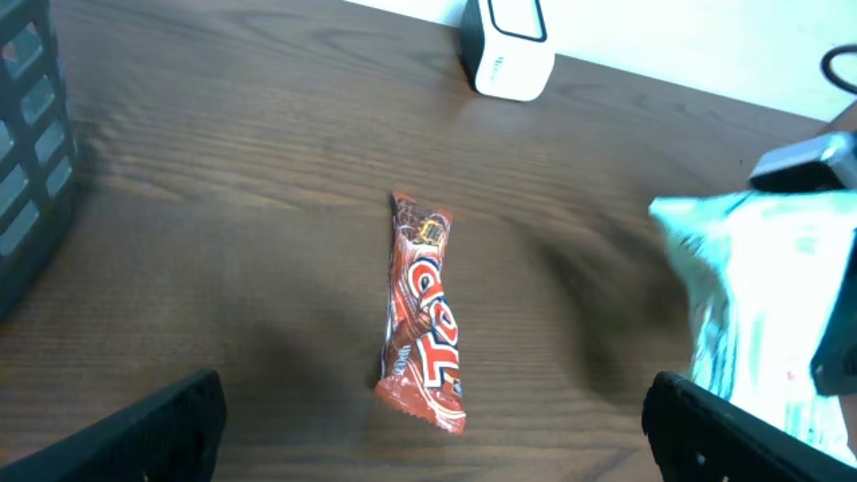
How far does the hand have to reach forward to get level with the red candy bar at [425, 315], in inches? The red candy bar at [425, 315] is 5.6 inches ahead.
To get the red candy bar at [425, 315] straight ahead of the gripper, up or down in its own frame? In the gripper's own frame, pointing straight at the red candy bar at [425, 315] requires the gripper to move down.
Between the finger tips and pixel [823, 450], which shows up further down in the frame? In the frame, pixel [823, 450] appears further down.
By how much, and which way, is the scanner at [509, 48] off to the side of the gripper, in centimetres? For the scanner at [509, 48]: 8.1 centimetres right.
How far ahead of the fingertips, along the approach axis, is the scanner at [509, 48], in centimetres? That'd be 42.8 centimetres.
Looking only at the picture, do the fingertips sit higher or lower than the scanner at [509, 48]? The fingertips are lower in the picture.
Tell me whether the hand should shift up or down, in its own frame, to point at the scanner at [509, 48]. To aim directly at the scanner at [509, 48], the end effector must shift, in its own frame, up.
